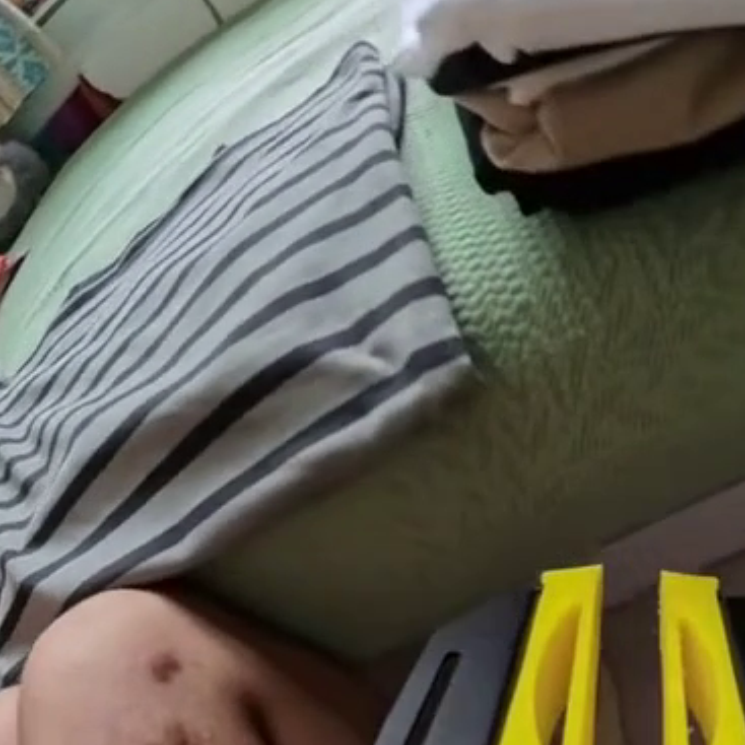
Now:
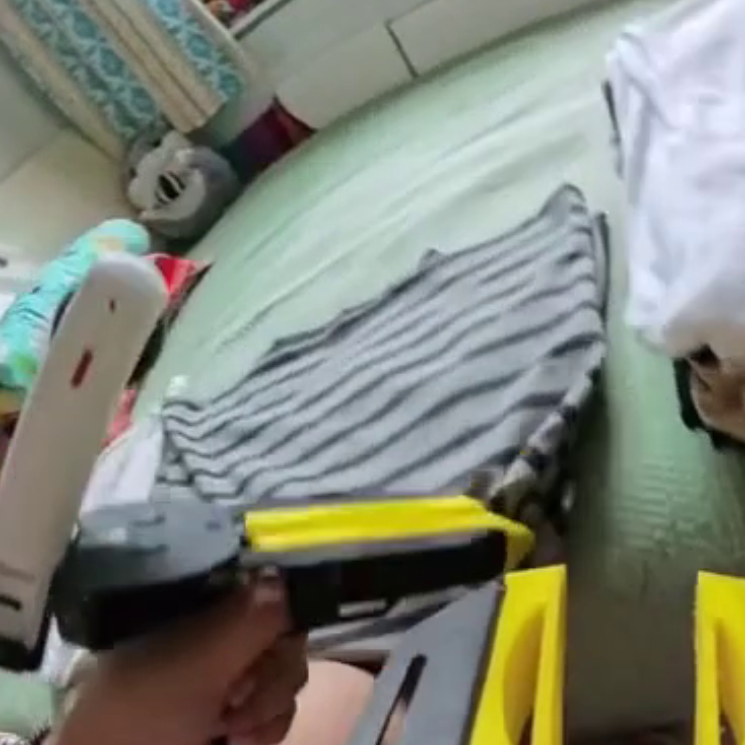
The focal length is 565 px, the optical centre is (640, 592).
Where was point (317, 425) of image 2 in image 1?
[107, 345]
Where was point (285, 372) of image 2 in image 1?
[81, 313]
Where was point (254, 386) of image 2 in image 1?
[54, 339]
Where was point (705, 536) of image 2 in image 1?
[528, 317]
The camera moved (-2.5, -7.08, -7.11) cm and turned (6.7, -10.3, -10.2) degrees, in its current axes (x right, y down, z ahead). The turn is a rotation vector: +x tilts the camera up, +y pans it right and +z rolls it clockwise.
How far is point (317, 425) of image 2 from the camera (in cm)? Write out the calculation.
In image 1: (107, 345)
Lens distortion: too large to triangulate
Depth by eye: about 49.9 cm
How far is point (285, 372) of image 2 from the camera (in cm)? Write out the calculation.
In image 1: (81, 313)
Lens distortion: too large to triangulate
Depth by eye: about 56.5 cm
